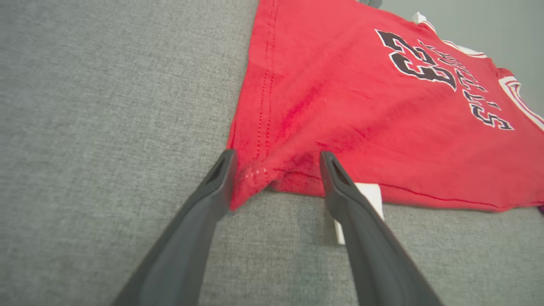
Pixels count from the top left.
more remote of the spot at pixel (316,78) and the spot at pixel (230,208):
The spot at pixel (316,78).
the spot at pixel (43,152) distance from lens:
80 millimetres.
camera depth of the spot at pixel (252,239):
90 millimetres.
